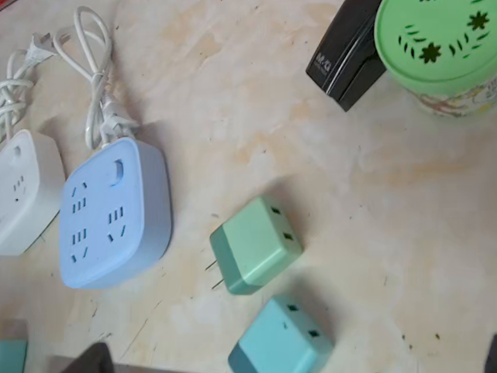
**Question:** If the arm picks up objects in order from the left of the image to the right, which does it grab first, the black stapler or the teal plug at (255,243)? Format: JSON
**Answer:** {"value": "the teal plug"}

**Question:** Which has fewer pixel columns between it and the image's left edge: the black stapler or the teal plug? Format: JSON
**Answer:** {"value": "the teal plug"}

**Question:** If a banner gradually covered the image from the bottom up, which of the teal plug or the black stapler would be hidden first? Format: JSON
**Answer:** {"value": "the teal plug"}

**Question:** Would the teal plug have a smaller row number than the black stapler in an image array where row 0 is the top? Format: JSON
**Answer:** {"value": "no"}

